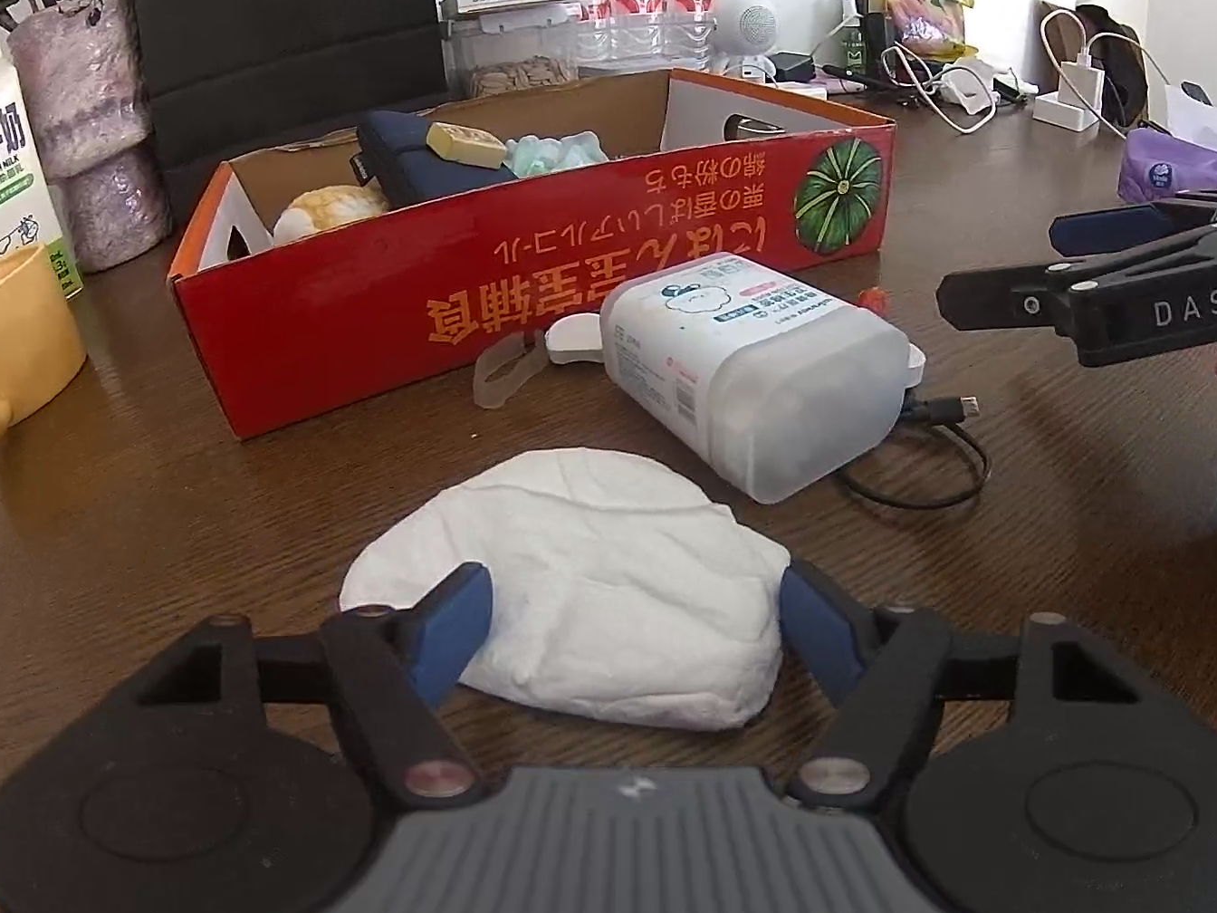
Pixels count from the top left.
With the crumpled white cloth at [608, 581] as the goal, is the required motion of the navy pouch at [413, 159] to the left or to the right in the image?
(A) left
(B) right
B

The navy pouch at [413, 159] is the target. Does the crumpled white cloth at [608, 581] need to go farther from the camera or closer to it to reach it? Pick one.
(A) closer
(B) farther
B

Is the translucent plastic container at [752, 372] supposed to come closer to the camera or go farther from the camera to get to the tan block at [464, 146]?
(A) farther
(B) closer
A

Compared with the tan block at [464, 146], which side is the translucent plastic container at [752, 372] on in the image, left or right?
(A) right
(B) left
A

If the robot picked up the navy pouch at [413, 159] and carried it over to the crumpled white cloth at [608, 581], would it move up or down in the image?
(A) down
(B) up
A

